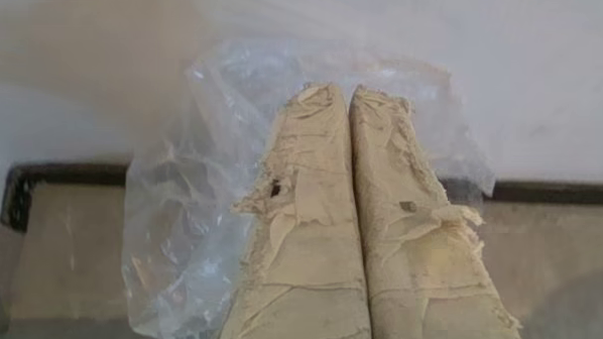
Input: Distance of the spot at pixel (568, 106) relative to the trash bag at (206, 205)? Write numbers in words.
Output: twelve inches
Input: The trash bag at (206, 205) vs the spot at pixel (4, 193), which is nearer the lens?
Output: the trash bag at (206, 205)
Input: What is the depth value of the spot at pixel (388, 84)? Write numbers in words.
Output: twenty inches
Input: Could you figure out which of the spot at pixel (568, 106) and the spot at pixel (540, 246) is farther away?
Output: the spot at pixel (540, 246)
Input: How far into the scene is the spot at pixel (168, 312), counting from the camera? Write numbers in words.
Output: eighteen inches
Input: camera to the spot at pixel (158, 318) distance pls
Write numbers in words.
Output: eighteen inches
Input: At what distance from the camera does the spot at pixel (198, 205) appear? Write numbers in words.
Output: eighteen inches
